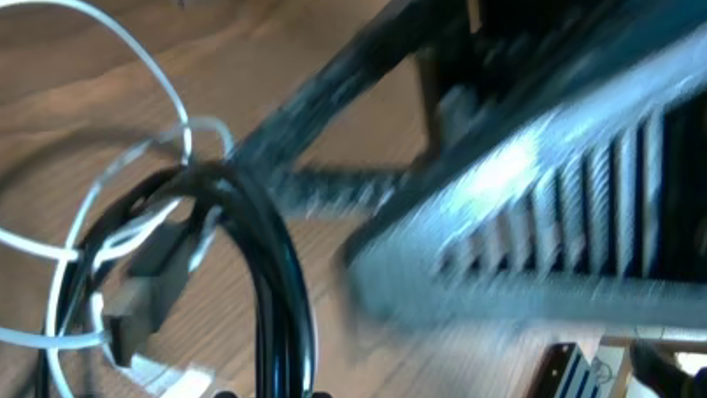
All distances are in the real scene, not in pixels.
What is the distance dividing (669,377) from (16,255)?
2.25 m

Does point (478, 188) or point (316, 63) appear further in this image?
point (316, 63)

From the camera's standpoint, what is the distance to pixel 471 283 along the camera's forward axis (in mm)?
95

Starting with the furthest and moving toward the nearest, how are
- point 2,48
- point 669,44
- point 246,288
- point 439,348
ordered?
1. point 439,348
2. point 246,288
3. point 2,48
4. point 669,44

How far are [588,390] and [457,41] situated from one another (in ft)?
1.67

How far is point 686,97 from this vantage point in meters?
0.10

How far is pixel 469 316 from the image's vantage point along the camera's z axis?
96 millimetres

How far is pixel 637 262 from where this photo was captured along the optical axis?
10.6cm

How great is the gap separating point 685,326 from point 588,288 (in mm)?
19

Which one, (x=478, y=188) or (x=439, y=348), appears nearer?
(x=478, y=188)

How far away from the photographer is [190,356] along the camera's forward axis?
301 mm

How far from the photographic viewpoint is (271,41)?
1.333ft

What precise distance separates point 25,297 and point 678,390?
87.25 inches

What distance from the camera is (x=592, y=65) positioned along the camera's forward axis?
87 millimetres

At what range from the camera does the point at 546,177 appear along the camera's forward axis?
0.306ft

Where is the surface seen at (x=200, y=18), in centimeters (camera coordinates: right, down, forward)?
(-10.0, -11.7, 36.5)

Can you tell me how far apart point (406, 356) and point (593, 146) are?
1.179 ft

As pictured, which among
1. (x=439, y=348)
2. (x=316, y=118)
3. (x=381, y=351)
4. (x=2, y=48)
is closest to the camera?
(x=316, y=118)

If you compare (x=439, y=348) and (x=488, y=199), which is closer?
(x=488, y=199)

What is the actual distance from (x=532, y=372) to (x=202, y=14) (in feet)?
1.39

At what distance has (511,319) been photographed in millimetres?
98

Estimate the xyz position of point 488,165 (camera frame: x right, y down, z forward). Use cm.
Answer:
(1.9, -0.5, 8.7)

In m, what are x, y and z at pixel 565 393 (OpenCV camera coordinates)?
(0.190, 0.177, 0.538)
